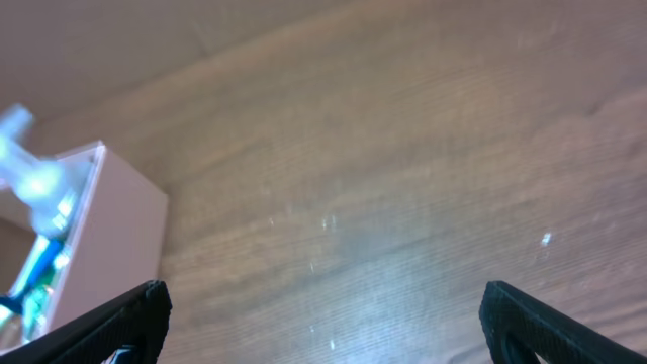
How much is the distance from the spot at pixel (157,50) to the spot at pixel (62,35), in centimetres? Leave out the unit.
13.5
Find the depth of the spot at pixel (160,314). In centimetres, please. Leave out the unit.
9.2
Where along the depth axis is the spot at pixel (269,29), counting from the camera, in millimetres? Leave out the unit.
577
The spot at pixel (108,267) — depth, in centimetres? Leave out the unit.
28.2
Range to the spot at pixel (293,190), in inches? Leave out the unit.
14.3
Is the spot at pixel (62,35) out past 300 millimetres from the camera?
Yes
